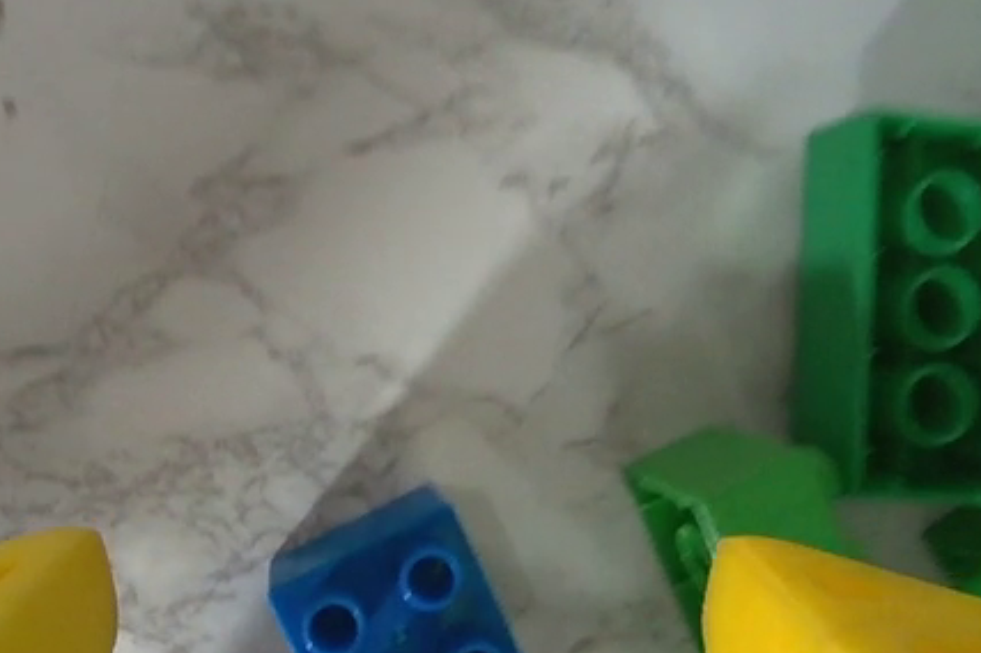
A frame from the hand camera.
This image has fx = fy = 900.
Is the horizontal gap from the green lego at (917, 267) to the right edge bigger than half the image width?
no
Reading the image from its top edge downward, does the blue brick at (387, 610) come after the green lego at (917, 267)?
yes
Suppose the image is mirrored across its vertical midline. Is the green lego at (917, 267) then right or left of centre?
left
